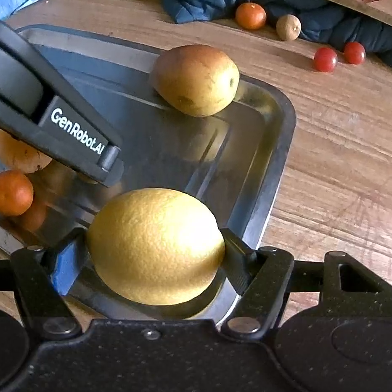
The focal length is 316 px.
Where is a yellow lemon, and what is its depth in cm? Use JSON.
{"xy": [154, 245], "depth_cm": 10.9}
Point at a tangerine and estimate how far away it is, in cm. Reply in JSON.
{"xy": [10, 192], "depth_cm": 18.4}
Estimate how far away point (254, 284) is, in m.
0.075
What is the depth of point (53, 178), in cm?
21.5
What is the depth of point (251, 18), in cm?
29.8
